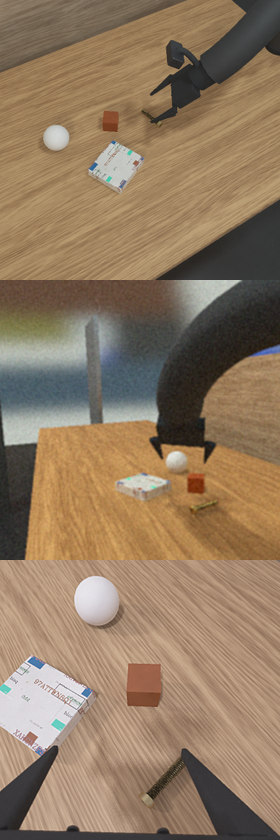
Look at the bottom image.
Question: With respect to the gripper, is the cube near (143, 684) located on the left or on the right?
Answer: Right

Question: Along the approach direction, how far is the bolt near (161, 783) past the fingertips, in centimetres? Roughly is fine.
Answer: 6 centimetres

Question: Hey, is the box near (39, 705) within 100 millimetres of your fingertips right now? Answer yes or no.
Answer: No

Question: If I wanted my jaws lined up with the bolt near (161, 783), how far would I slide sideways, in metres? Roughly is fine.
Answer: Right: 0.04 metres

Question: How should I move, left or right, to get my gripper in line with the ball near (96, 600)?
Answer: Left

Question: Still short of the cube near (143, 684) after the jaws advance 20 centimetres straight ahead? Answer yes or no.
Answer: No

